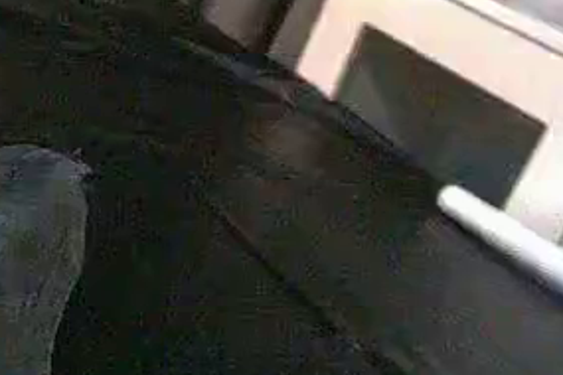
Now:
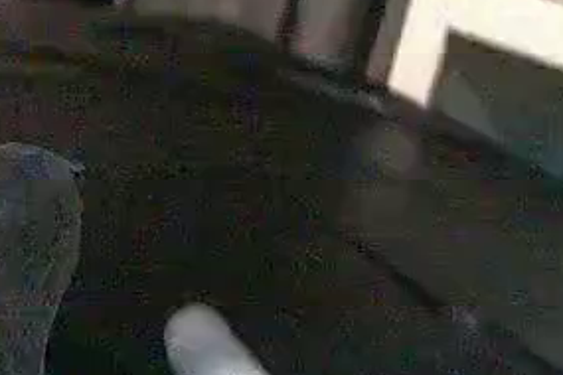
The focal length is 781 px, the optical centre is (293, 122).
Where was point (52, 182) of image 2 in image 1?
on the gripper
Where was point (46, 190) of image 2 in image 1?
on the gripper
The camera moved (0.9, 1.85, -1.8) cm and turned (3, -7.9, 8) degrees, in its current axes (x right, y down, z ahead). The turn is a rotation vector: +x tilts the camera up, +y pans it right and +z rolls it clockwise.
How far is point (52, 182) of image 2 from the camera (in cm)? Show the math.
Match in image 1: it moves with the camera, so can't triangulate
Depth ≈ 8.9 cm
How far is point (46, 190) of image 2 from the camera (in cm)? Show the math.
Match in image 1: it moves with the camera, so can't triangulate
Depth ≈ 8.8 cm
